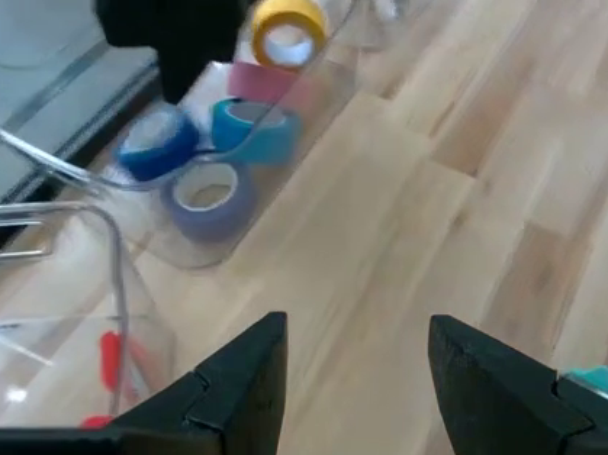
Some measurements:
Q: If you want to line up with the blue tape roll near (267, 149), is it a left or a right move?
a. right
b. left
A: b
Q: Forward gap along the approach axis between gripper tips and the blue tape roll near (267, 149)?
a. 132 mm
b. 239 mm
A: b
